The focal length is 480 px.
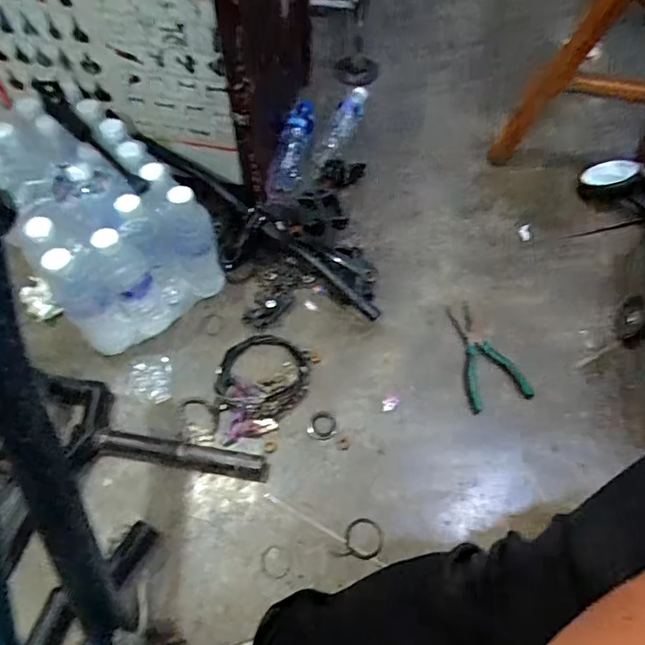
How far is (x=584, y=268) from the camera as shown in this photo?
2.844 feet

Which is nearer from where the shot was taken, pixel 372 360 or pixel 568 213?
pixel 372 360

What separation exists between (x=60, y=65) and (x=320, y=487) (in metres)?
0.763

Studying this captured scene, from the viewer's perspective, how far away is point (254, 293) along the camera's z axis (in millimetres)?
798

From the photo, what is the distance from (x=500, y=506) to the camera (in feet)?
2.212

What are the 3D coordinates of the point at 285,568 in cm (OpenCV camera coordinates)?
(-4.9, 32.2, 63.2)

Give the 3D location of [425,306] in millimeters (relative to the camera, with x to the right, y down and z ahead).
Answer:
(177, -27, 833)

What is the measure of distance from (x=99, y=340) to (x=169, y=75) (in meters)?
0.419

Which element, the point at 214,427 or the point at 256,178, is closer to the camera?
the point at 214,427

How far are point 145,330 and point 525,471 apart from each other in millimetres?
608

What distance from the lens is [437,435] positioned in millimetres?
725

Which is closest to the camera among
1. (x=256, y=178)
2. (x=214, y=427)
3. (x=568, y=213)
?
(x=214, y=427)

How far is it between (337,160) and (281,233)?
21.2 centimetres

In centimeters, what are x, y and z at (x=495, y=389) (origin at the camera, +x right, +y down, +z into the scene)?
(27.1, 10.4, 75.8)

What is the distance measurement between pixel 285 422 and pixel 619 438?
49.6 centimetres

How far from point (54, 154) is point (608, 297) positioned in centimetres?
94.3

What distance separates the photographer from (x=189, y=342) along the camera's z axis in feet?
2.550

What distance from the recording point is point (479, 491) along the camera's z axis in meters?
0.687

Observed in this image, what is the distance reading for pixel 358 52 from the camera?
45.29 inches

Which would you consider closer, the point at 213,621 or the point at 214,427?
the point at 213,621

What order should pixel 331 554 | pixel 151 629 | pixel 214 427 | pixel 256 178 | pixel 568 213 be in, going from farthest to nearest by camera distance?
pixel 568 213 > pixel 256 178 > pixel 214 427 > pixel 331 554 > pixel 151 629

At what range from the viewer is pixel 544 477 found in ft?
2.273

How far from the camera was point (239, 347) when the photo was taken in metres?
0.770
